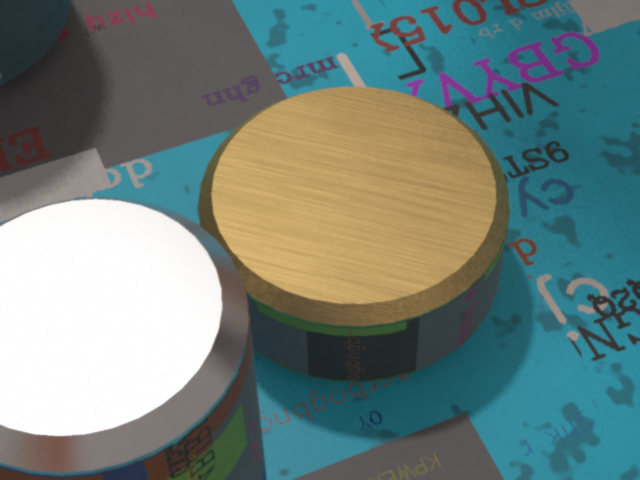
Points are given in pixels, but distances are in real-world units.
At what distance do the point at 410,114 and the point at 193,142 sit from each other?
0.257 ft

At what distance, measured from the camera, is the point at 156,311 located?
0.200m

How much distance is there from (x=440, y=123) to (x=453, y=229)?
0.038 m

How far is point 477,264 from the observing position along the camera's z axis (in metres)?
0.331

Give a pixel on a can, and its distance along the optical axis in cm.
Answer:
(358, 230), 33.6 cm

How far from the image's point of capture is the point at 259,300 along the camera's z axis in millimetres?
327

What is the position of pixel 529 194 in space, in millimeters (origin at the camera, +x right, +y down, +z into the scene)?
(64, -14, 388)

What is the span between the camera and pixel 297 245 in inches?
13.11

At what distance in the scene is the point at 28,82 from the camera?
0.421 m

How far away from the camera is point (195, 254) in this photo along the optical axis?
0.207 metres

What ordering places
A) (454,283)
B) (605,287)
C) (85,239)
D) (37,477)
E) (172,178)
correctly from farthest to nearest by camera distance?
1. (172,178)
2. (605,287)
3. (454,283)
4. (85,239)
5. (37,477)

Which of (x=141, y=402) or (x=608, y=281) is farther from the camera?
(x=608, y=281)

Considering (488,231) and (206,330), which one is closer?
(206,330)

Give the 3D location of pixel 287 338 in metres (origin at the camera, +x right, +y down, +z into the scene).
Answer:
(-0.009, 0.026, 0.333)

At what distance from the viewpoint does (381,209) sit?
340 millimetres

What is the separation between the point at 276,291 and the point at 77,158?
0.107 m

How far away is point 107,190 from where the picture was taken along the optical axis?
15.43 inches

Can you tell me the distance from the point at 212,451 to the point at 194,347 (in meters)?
0.018
